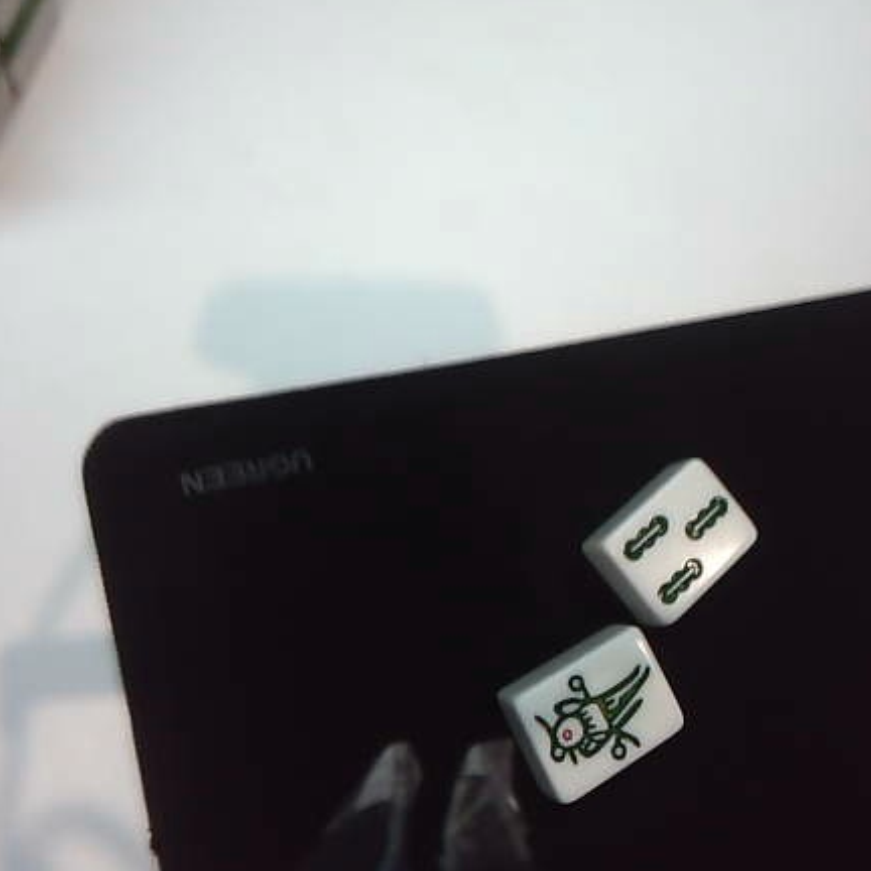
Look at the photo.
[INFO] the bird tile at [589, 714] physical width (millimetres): 45
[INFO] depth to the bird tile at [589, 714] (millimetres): 255
